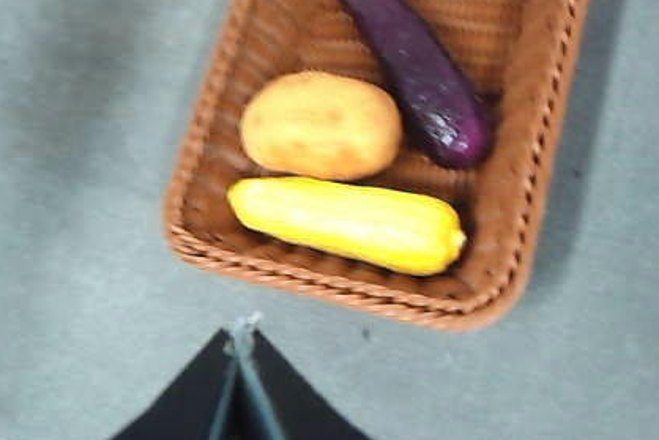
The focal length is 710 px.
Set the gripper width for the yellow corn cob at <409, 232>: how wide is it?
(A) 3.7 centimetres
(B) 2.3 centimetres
A
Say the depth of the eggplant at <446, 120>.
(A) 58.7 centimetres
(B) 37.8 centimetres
B
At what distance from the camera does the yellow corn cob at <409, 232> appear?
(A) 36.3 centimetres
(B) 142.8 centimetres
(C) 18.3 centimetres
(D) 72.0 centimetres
A
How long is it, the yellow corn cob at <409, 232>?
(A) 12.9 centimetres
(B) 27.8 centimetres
A
